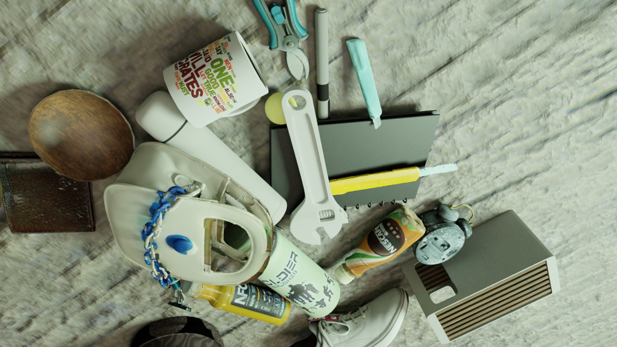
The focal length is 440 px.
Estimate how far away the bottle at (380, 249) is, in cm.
73.3
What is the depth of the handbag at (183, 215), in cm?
54.3
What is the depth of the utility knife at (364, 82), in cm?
55.4
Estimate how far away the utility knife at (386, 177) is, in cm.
63.9
